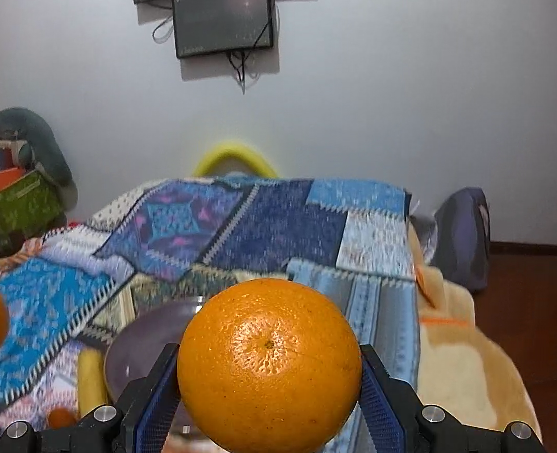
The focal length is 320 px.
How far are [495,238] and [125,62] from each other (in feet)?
6.729

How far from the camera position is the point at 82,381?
254 mm

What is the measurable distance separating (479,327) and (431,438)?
132.9 cm

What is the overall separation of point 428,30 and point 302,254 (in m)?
1.216

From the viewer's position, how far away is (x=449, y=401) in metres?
0.255

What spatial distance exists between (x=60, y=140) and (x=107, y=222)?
3.968 feet

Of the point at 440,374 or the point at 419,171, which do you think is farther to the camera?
the point at 419,171

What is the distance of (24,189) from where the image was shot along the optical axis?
120.6 cm

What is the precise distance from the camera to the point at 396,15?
105.0cm

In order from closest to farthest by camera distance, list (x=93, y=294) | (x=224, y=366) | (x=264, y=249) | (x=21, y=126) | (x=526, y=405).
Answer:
(x=224, y=366)
(x=526, y=405)
(x=93, y=294)
(x=264, y=249)
(x=21, y=126)

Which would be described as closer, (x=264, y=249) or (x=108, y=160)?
(x=264, y=249)

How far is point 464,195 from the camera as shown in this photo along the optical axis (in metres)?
1.243

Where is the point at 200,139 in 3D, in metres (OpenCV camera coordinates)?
(-0.339, -0.394, 1.364)

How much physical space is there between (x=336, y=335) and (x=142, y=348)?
0.993ft

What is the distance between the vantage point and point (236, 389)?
0.081 meters

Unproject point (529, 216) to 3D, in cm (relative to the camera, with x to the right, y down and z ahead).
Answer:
(140.3, -11.9, 139.0)

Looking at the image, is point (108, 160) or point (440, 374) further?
point (108, 160)

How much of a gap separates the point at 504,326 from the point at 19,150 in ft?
7.805

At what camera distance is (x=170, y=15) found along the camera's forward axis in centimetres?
110.4

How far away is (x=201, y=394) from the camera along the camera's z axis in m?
0.084

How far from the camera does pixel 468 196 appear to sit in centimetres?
122.5

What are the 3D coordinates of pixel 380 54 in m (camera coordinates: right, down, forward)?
(0.420, -0.724, 1.140)

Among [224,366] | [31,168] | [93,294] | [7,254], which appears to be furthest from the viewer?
[31,168]
